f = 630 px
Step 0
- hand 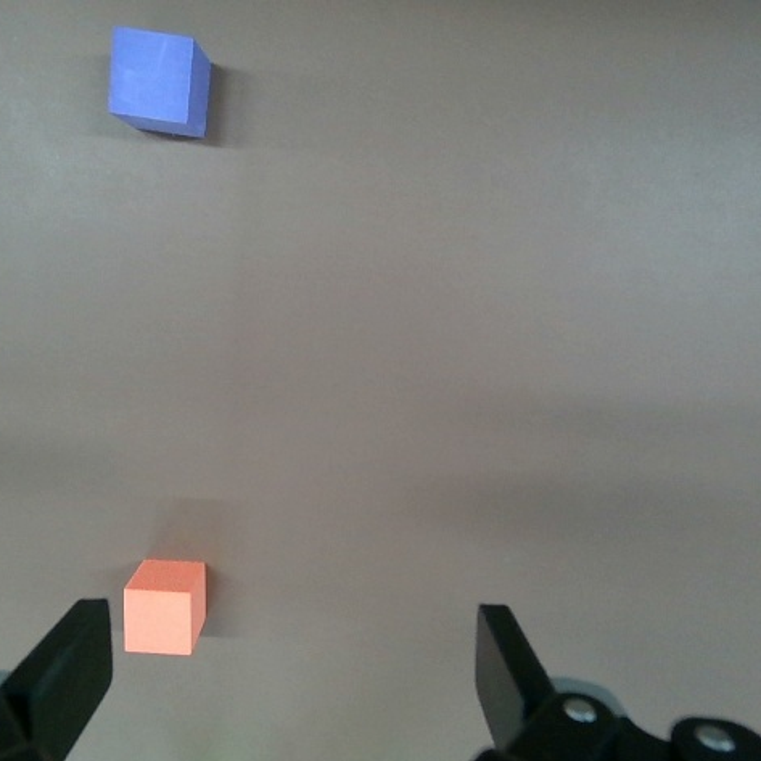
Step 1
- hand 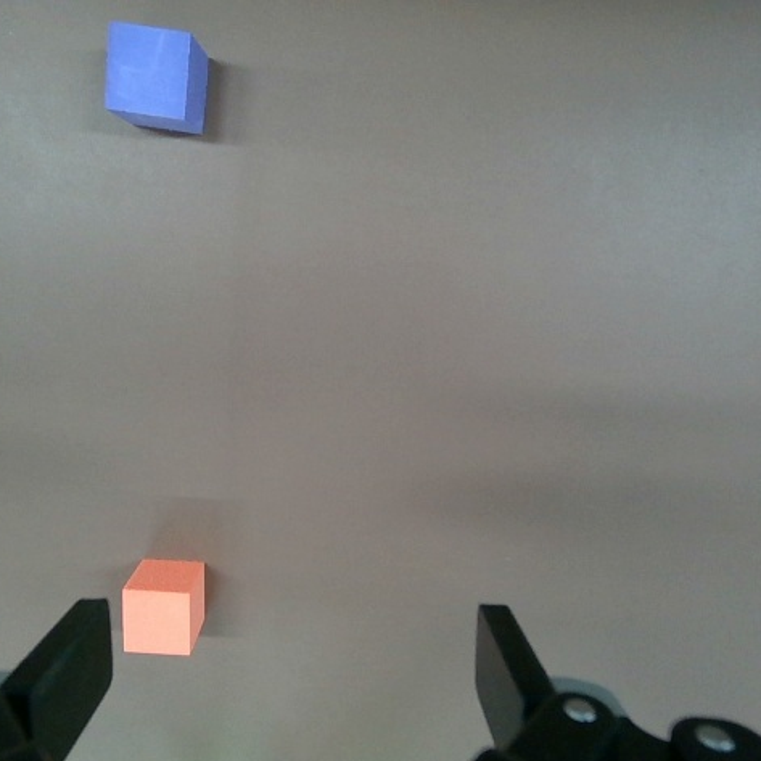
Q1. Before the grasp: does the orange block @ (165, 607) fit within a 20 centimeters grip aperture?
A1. yes

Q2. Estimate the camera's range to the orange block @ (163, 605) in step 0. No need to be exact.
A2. Estimated at 55 centimeters.

